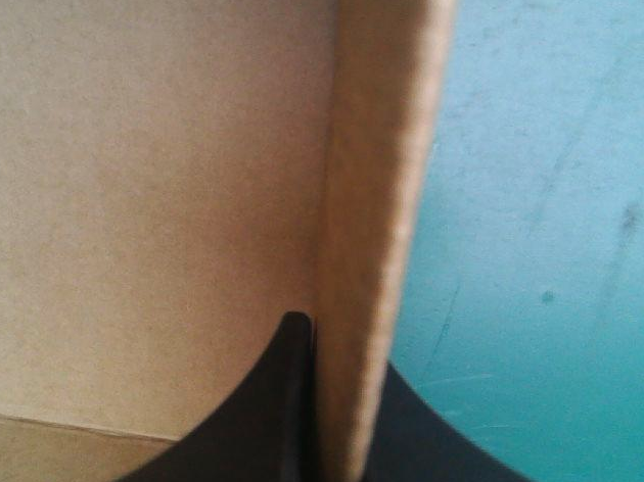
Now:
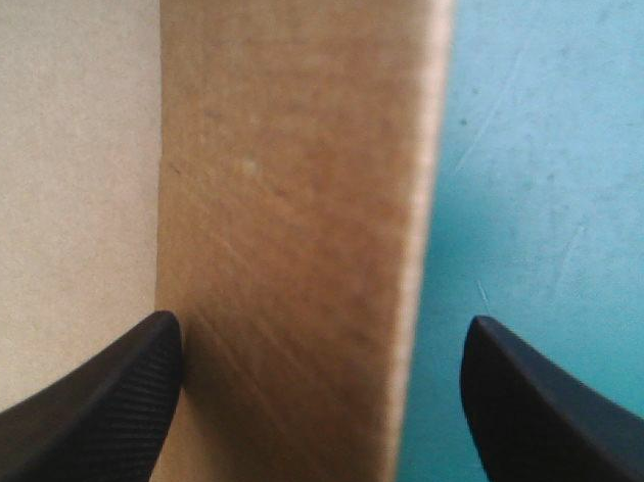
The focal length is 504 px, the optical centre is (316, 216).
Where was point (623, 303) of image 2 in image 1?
[479, 213]
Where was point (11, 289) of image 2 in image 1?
out of view
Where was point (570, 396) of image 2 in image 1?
on the gripper
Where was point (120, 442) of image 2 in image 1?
on the gripper
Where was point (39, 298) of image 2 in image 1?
out of view
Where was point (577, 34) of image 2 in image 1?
out of view
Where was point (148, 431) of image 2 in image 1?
on the gripper
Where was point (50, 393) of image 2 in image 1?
on the gripper
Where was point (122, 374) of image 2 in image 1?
on the gripper
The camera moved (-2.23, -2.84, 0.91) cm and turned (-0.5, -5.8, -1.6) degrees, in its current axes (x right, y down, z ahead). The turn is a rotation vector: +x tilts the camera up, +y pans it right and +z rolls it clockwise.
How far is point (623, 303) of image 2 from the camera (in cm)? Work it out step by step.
In image 1: (479, 213)
Lens distortion: small
Corrected for the turn = (479, 213) rotated by (0.5, 5.8, 1.6) degrees = (538, 214)
Shift in y = 214 − 303 = -89 px
Pixels from centre = 214 − 216 = -2 px
Depth = (focal length × move down − pixels from centre × move ahead) / shift = (504 × (-2.84) − (-2) × 0.91) / (-89) = (-1431.36 − (-1.82)) / (-89) = -1429.54 / (-89) = 16.1 cm
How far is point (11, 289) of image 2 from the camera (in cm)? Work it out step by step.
In image 1: out of view, so can't triangulate
Estimated depth ≈ 18.3 cm
